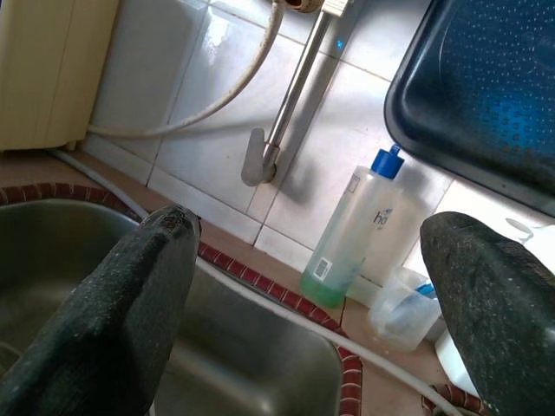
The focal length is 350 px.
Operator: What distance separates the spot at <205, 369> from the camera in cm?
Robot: 45 centimetres
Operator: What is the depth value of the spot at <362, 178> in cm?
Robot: 41 centimetres
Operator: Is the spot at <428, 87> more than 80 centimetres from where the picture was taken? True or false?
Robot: false
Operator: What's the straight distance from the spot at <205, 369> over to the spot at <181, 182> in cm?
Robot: 27 centimetres
